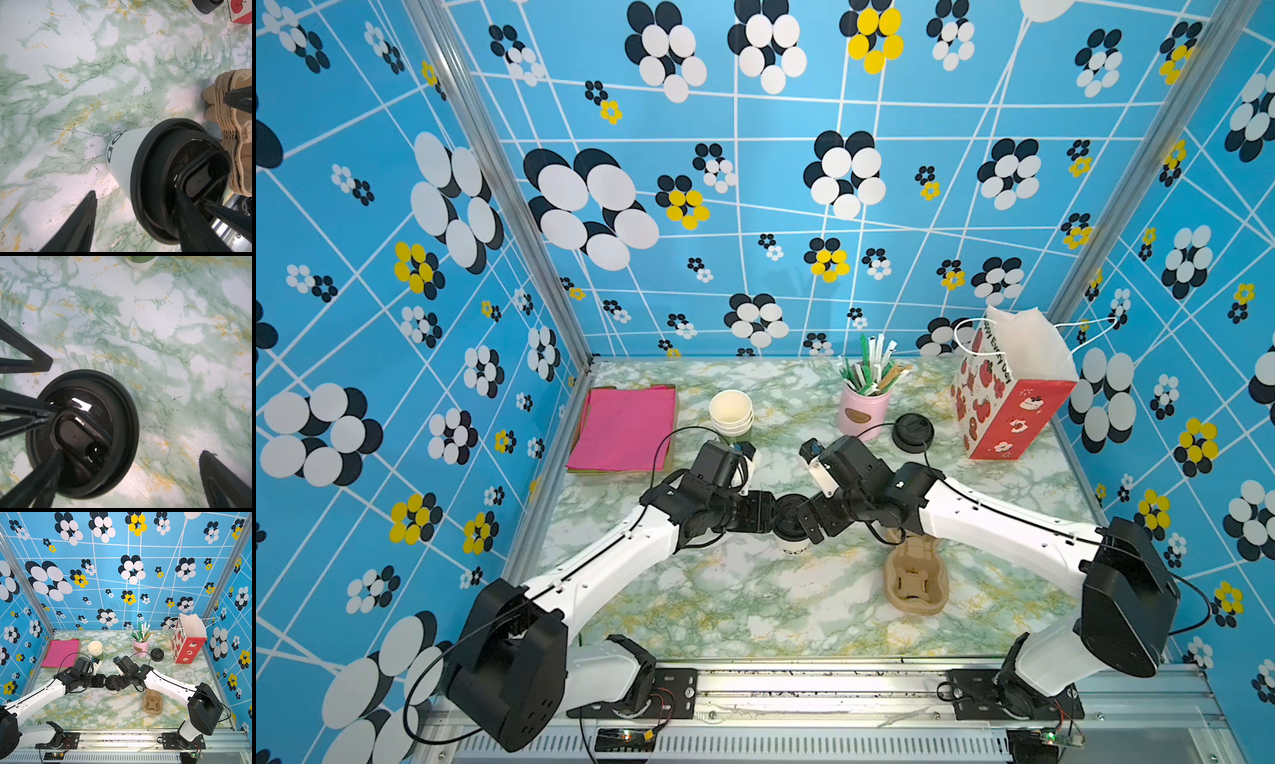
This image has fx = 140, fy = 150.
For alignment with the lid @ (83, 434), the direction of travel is left.
